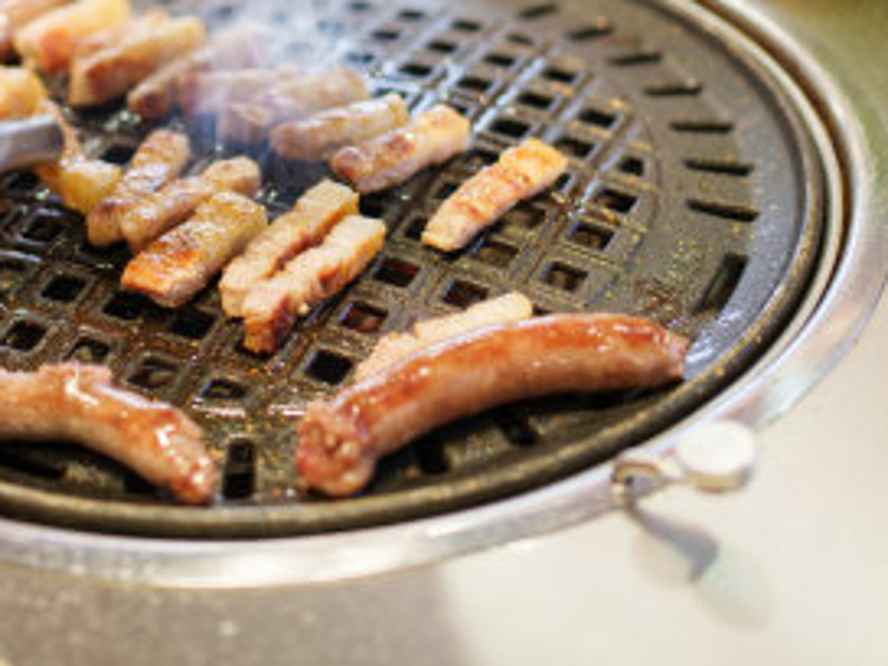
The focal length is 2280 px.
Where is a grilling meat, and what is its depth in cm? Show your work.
Pixel: (478, 386)
Opposite edges: (298, 445), (677, 334)
Size in the image = √((677 - 298)² + (445 - 334)²) = 395 px
Actual size ≈ 10.7 cm
Depth = focal length · actual size / size in the image = 2280 · 10.7 / 395 = 61.8 cm
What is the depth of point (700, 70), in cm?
74.8
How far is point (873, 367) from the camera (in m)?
0.616
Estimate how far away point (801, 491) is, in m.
0.584
